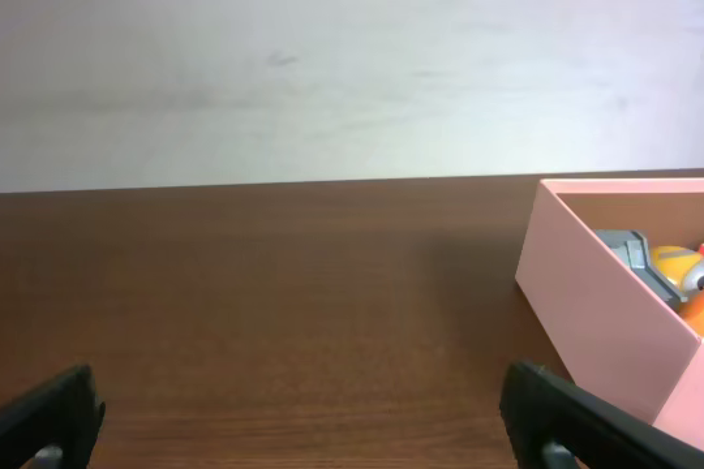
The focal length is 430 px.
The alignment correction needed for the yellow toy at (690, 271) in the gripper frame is 28.8 centimeters right and 9.0 centimeters down.
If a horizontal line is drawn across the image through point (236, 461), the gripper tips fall above it.
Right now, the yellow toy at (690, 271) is 36.2 centimeters from the gripper tips.
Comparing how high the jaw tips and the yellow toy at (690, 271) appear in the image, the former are lower.
